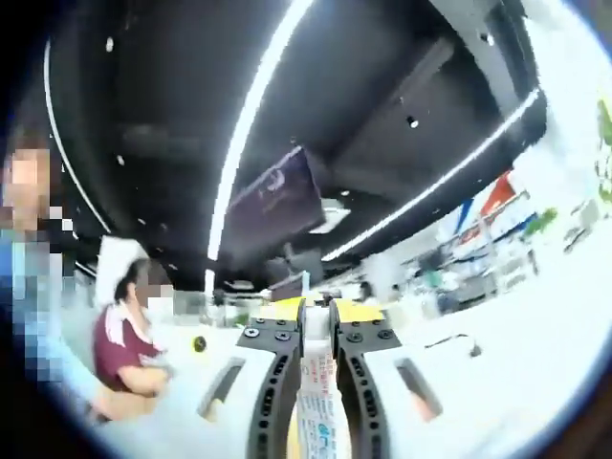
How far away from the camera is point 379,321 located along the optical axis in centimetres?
7.8

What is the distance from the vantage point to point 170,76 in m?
1.475

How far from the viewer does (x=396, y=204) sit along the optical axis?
429.0 cm

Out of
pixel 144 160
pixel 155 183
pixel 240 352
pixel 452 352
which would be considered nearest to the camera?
pixel 240 352

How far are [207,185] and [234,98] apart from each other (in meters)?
1.610

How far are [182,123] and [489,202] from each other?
21.243 feet

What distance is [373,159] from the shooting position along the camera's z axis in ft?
10.269

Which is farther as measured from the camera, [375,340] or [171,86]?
[171,86]

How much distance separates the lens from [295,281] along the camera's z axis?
0.731 metres

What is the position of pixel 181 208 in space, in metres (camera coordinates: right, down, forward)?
(-2.603, -0.097, 3.345)

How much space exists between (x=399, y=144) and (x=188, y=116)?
3085 millimetres

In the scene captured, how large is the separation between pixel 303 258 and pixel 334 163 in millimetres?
1653

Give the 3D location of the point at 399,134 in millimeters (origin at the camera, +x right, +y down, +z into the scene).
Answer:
(1285, -1211, 2729)

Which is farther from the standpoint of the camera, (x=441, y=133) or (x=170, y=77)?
(x=441, y=133)

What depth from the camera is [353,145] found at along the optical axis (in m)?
2.870

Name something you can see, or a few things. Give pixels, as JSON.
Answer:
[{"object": "tube", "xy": [316, 410]}, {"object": "red shirt", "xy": [124, 348]}]

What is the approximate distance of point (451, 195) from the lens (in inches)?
168.91

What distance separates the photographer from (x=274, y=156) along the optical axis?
290.6 centimetres
